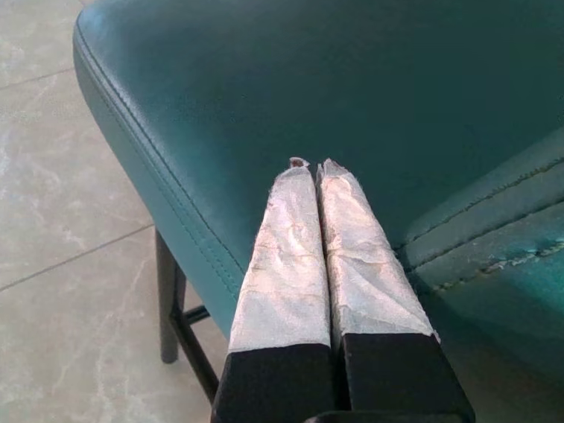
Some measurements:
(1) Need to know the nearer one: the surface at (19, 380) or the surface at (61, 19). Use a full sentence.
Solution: Between the surface at (19, 380) and the surface at (61, 19), the one closer to the camera is the surface at (19, 380).
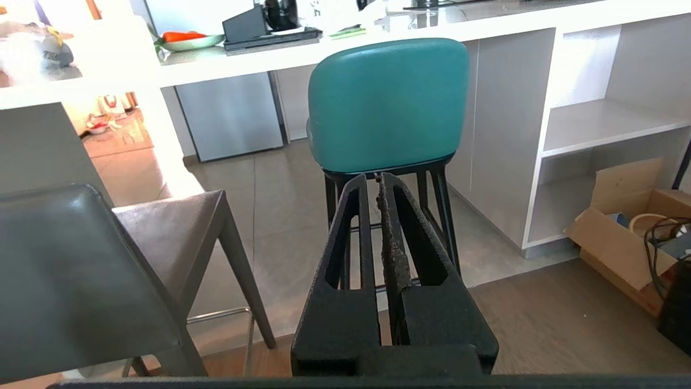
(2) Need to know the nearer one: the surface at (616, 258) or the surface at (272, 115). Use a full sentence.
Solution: Between the surface at (616, 258) and the surface at (272, 115), the one closer to the camera is the surface at (616, 258).
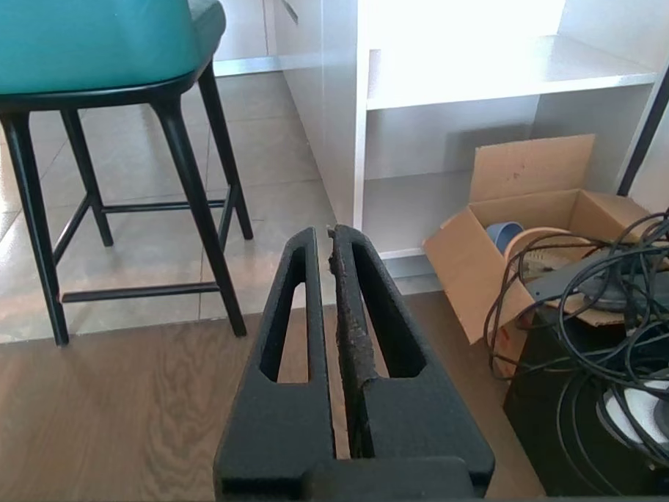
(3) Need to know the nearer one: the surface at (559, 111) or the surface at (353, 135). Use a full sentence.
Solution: Between the surface at (559, 111) and the surface at (353, 135), the one closer to the camera is the surface at (353, 135).
